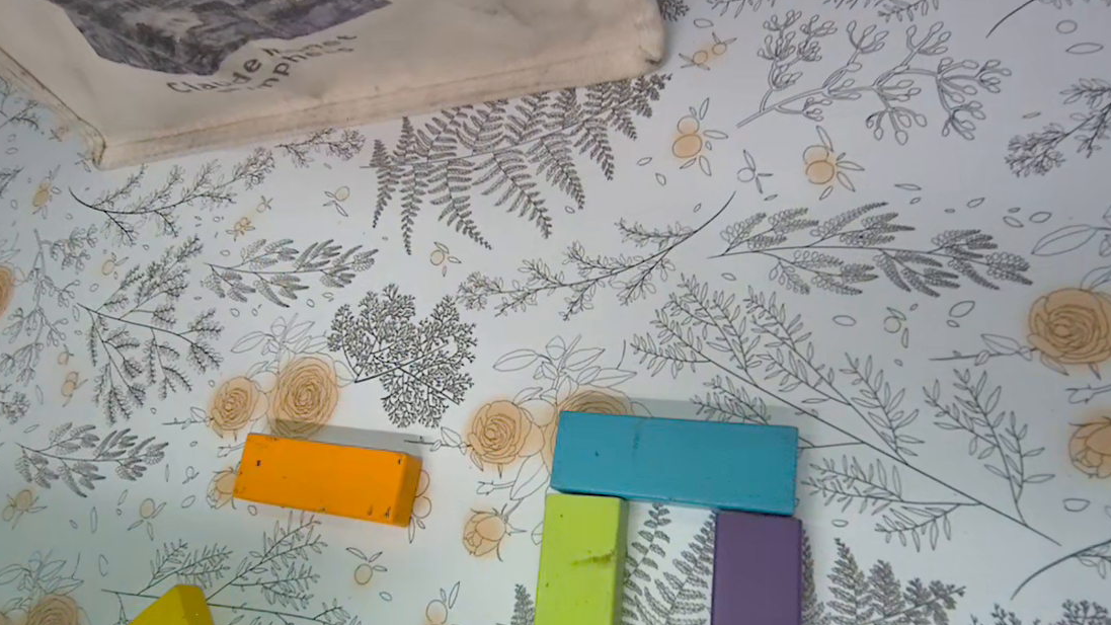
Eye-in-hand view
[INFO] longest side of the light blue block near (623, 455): 88 millimeters
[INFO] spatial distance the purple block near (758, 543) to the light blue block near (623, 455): 56 millimeters
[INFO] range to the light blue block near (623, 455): 257 millimeters
